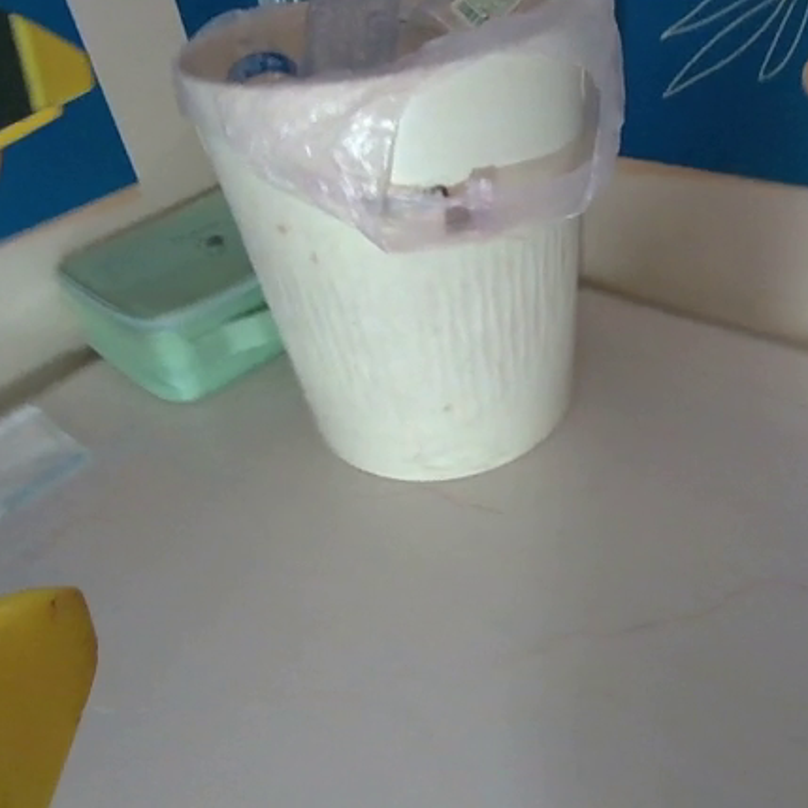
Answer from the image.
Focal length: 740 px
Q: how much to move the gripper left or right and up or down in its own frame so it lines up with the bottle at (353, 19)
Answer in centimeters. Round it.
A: The gripper should go 6 centimeters to the left and 6 centimeters up.
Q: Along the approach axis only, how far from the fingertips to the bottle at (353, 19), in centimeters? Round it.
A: It's 40 centimeters.
